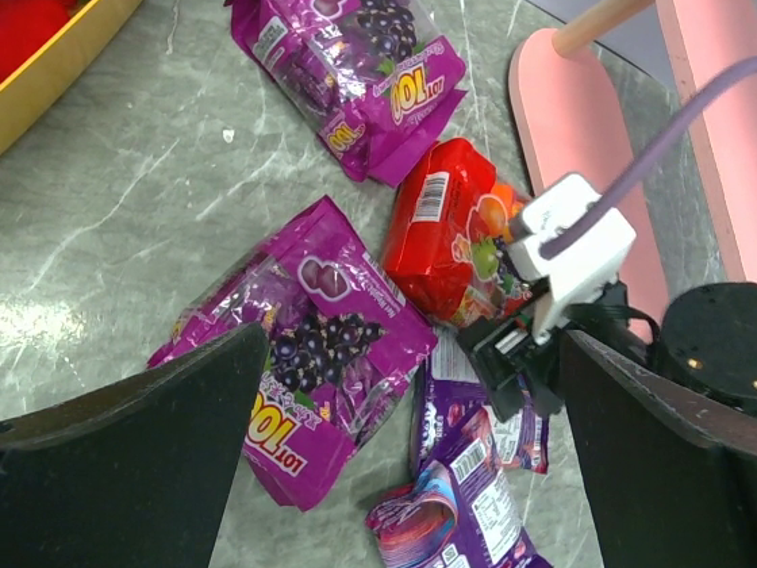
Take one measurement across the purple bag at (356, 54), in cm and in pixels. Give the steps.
Real span ≈ 12.7 cm
Edge pixels: (296, 105), (417, 3)
Span in the image = √((417 - 296)² + (105 - 3)²) = 158 px
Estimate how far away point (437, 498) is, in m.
0.380
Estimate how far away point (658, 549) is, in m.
0.084
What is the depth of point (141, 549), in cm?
8.9
